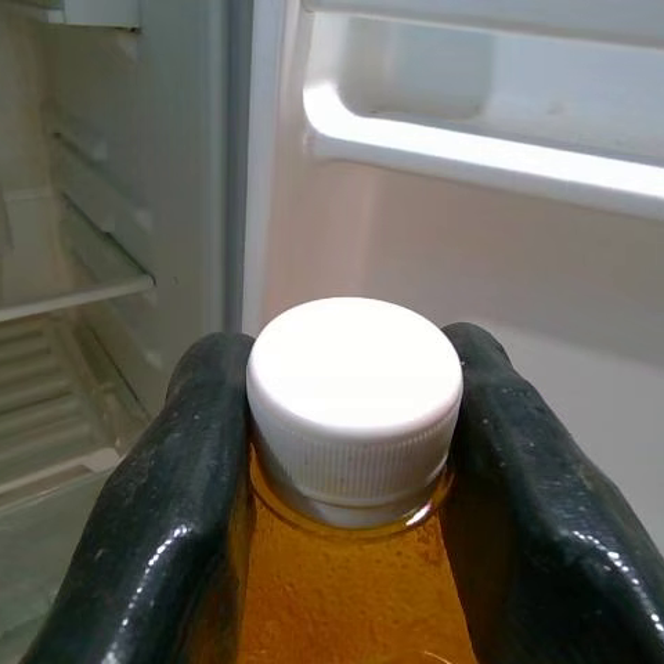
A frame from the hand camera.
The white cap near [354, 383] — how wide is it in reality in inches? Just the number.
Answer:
1.0
